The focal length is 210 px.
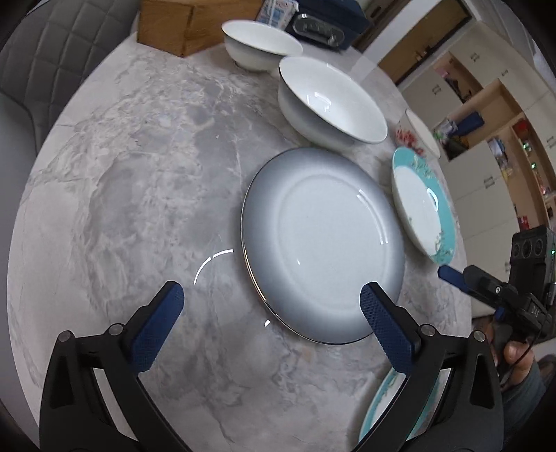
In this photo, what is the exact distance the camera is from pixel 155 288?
0.448 ft

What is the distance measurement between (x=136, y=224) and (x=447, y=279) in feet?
1.07

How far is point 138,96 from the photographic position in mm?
181

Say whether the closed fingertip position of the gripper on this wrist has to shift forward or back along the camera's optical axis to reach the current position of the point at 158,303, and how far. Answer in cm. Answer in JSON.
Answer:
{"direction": "back", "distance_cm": 4.7}

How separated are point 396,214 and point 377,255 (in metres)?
0.09

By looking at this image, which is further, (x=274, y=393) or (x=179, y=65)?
(x=179, y=65)

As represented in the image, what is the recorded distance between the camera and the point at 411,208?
29.8 cm

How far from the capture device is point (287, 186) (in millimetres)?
208

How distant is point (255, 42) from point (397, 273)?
1.241 ft

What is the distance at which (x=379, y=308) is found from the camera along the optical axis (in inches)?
3.42

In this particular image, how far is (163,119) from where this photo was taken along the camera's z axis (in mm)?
185

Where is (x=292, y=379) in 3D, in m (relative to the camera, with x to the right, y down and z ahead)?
(0.019, 0.134, 0.148)

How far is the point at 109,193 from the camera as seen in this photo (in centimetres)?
14.3

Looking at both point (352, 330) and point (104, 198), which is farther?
point (352, 330)

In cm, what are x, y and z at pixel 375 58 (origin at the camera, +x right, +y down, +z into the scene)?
(87.8, -138.6, 124.9)

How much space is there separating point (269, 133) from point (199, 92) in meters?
0.10

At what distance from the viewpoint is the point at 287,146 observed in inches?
9.13

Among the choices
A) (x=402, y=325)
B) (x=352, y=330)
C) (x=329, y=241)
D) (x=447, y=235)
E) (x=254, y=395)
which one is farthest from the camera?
(x=447, y=235)

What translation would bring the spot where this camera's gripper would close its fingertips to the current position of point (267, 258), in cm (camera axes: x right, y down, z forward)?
(-0.3, -0.6, 4.0)

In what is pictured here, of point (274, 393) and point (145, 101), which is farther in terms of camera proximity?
point (145, 101)

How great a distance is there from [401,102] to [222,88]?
23.68 inches

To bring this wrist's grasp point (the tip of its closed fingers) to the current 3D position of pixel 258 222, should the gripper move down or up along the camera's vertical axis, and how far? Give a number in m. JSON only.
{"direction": "up", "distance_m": 0.035}

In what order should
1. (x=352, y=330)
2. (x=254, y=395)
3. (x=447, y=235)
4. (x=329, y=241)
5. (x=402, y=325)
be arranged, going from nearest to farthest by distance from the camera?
(x=402, y=325), (x=254, y=395), (x=352, y=330), (x=329, y=241), (x=447, y=235)

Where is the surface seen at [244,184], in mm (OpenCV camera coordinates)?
(-25, -35, 194)

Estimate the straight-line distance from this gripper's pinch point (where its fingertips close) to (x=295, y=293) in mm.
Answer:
53

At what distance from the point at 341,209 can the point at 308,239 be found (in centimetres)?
6.0

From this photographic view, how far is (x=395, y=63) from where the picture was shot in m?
1.99
